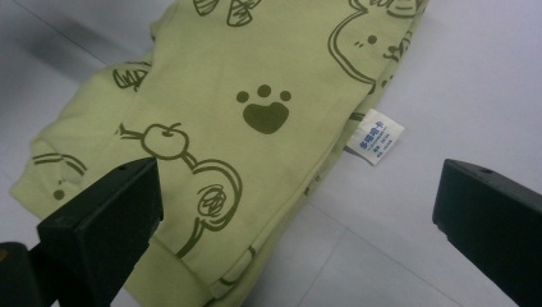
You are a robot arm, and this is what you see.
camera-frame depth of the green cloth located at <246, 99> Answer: 146 mm from the camera.
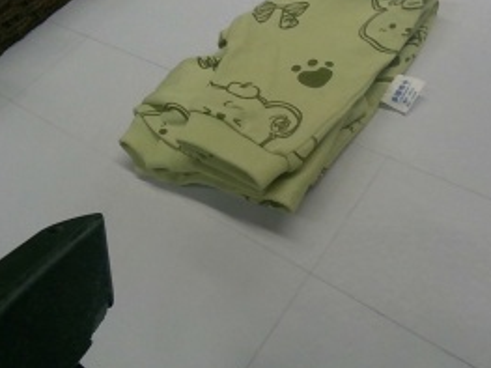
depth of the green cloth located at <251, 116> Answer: 243 mm from the camera.
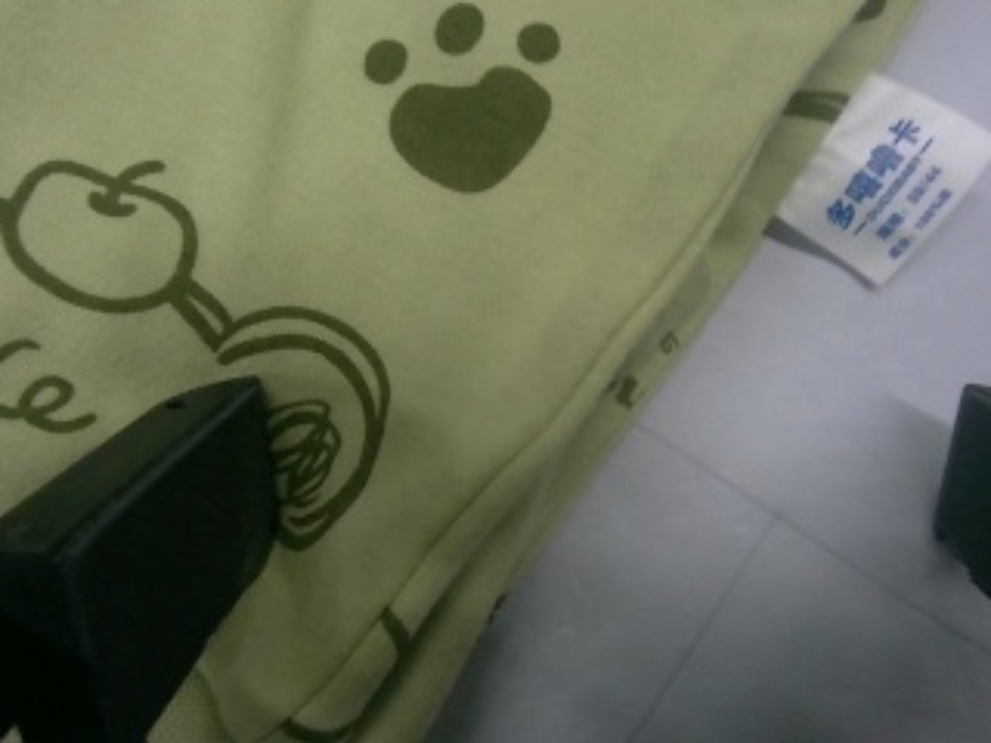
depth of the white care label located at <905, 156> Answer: 100 mm from the camera.
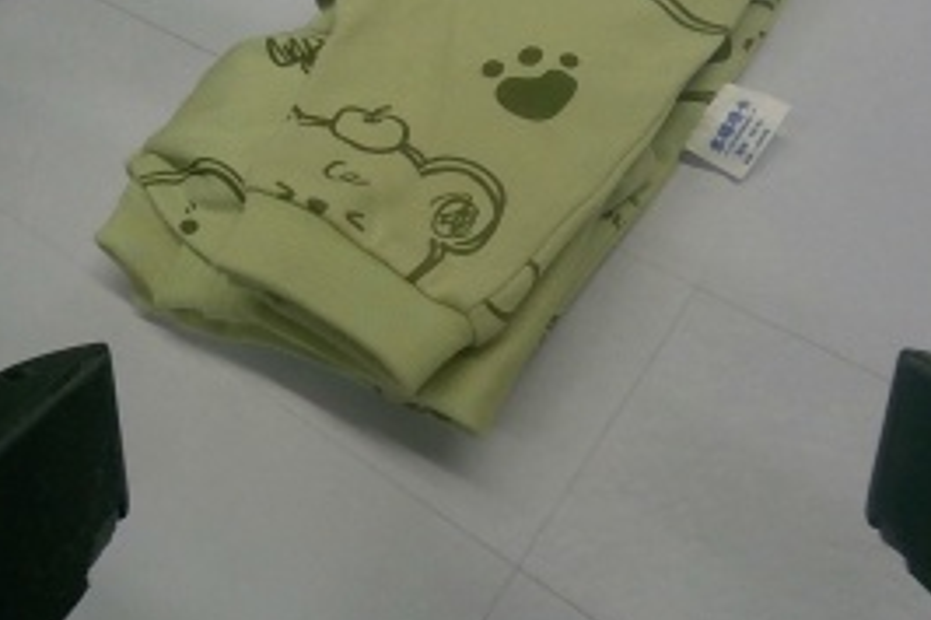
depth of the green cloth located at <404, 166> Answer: 205 mm from the camera.
